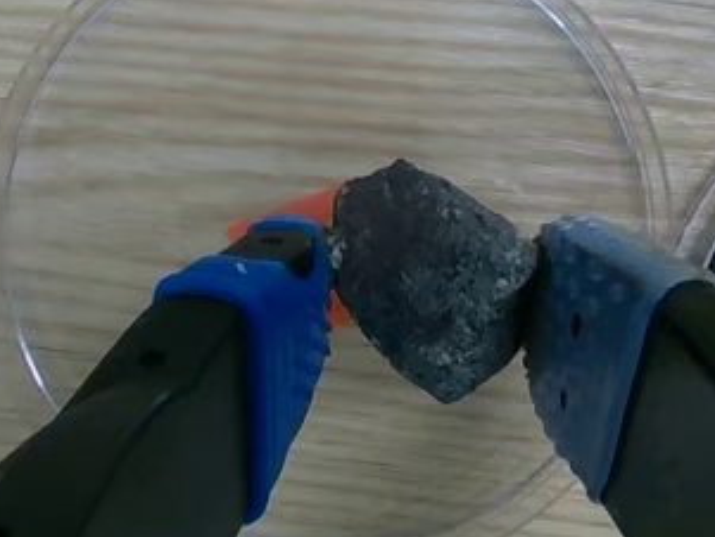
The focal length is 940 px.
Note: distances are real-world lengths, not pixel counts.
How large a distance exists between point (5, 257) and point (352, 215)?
0.169 ft

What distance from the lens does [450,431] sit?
0.143 m

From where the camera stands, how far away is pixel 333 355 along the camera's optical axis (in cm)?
14.1

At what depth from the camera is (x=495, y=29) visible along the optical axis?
134 mm

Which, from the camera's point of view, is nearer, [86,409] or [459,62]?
[86,409]

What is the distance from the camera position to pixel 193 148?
13.5 centimetres

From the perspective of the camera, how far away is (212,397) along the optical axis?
0.351 ft

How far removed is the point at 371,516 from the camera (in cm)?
14.5

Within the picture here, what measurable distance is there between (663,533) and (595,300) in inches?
1.21

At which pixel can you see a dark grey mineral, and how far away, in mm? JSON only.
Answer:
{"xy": [435, 279], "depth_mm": 137}

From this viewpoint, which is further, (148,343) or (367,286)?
(367,286)

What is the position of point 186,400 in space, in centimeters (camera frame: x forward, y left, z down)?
(9.9, 1.8, 1.4)

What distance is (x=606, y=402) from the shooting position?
0.123 metres

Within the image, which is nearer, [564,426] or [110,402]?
[110,402]

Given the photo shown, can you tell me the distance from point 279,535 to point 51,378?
42mm

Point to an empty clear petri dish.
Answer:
[60, 86]

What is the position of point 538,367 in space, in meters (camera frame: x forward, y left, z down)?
(0.145, -0.028, 0.015)

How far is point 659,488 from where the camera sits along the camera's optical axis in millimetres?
115

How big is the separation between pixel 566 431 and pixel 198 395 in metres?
0.060
